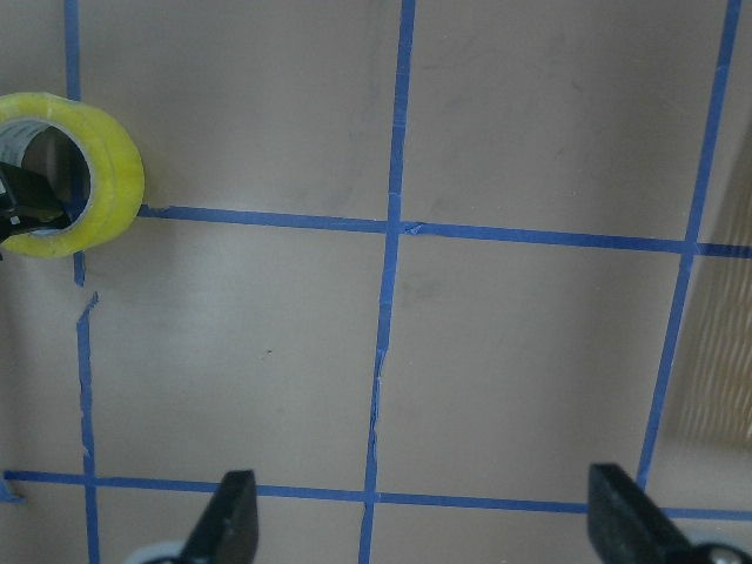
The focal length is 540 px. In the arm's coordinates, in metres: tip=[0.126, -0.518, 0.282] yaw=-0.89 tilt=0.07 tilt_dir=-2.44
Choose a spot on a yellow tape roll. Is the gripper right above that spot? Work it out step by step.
Yellow tape roll: at (27, 114)
Going straight down, the gripper lands at: (393, 296)
Error right in the image ≈ -0.243 m
Error up in the image ≈ 0.139 m
Image right, in the arm's axes = (cos(yaw), sin(yaw)) = (cos(-0.89), sin(-0.89)) = (0.629, -0.777)
Image up, in the arm's axes = (-sin(yaw), cos(yaw)) = (0.777, 0.629)
Move = error right * image right + error up * image up = -0.243 * (0.629, -0.777) + 0.139 * (0.777, 0.629) = (-0.045, 0.276) m
Target = tip + move = (0.126, -0.518) + (-0.045, 0.276) = (0.081, -0.242) m
Length of the move = sqrt((-0.045)^2 + 0.276^2) = 0.280 m
Lined up (within 0.02 m)? 0.280 >= 0.02, so no
